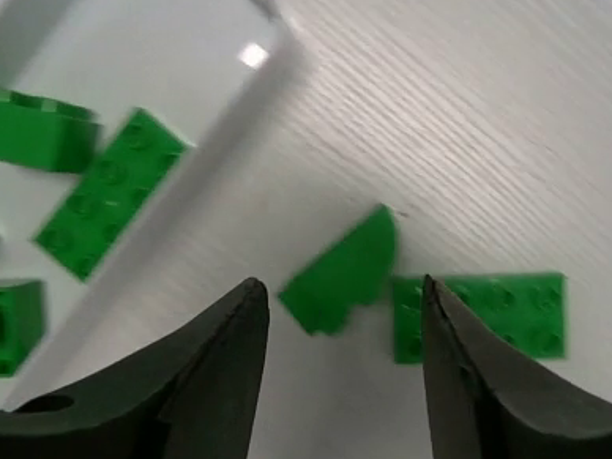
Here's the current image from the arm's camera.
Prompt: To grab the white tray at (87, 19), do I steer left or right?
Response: left

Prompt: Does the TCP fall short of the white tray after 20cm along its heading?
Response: no

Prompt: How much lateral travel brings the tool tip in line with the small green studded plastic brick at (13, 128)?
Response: left by 11.0cm

